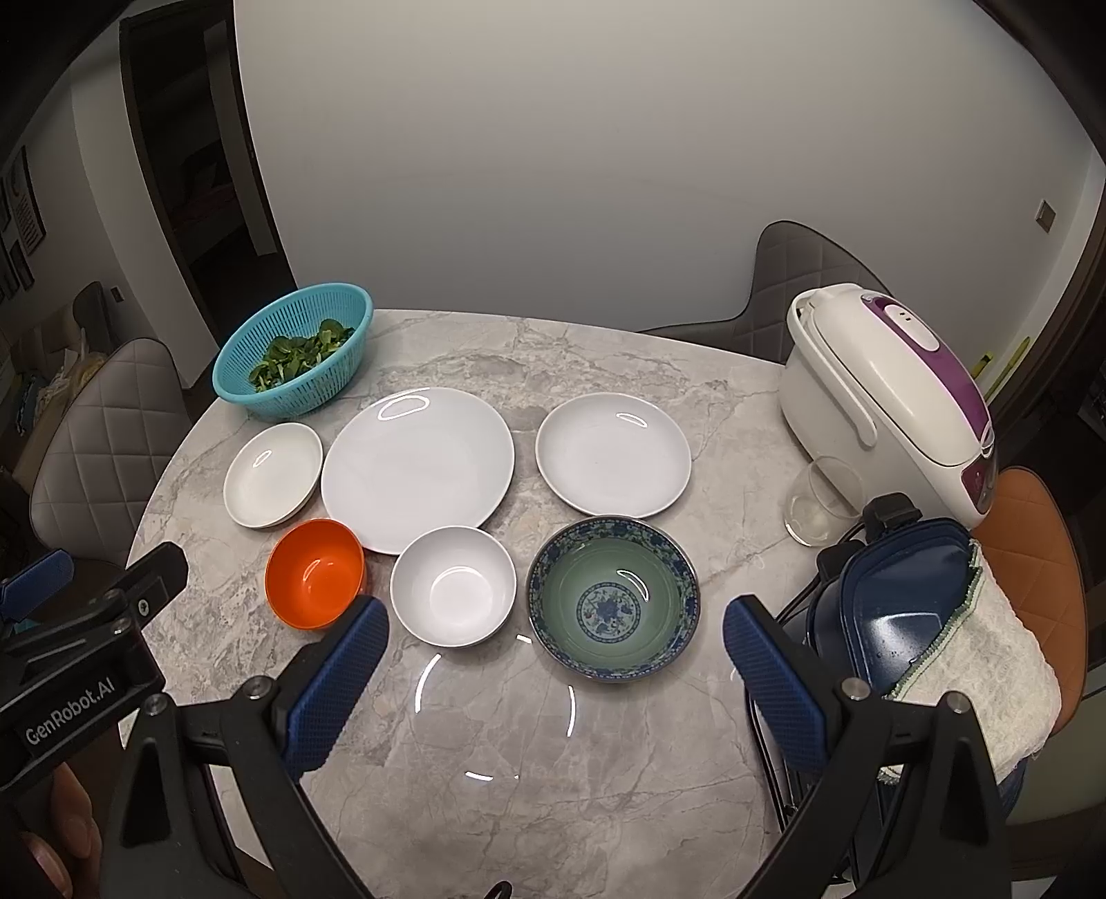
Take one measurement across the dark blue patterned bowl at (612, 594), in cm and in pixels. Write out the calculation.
True span ≈ 14.8 cm
Edges: (527, 598), (699, 598)
Span in pixels = 699 - 527 = 172 px
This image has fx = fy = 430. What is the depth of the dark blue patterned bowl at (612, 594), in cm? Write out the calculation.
Depth = focal length · true span / span in pixels = 430 · 14.8 / 172 = 37.0 cm
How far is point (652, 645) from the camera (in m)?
0.35
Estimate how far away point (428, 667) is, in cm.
34.8
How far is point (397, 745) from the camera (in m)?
0.31
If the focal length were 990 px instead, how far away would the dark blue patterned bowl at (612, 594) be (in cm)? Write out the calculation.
Depth = focal length · true span / span in pixels = 990 · 14.8 / 172 = 85.2 cm
